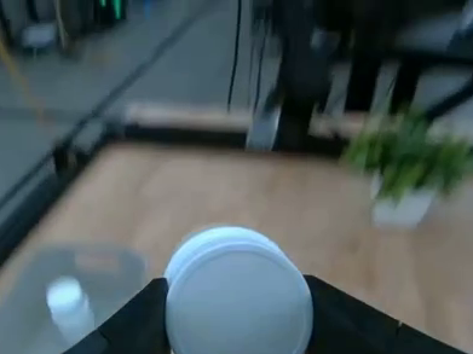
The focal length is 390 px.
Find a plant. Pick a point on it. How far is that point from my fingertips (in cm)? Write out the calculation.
Where the fingertips would meet: at (230, 290), depth: about 11.0 cm
Plant: at (417, 161), depth: about 47.1 cm
Forward = object depth - fingertip depth = 47.1 - 11.0 = 36.1 cm
Right of the fingertips: about 26.0 cm
Down from the fingertips: about -9.2 cm
Total distance = sqrt(forward^2 + right^2 + down^2) = sqrt(36.1^2 + 26.0^2 + (-9.2)^2) = 45.4 cm
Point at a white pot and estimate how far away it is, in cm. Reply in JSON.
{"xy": [402, 213], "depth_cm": 52.8}
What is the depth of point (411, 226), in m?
0.55
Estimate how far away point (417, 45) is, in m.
0.96
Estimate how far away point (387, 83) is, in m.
1.05
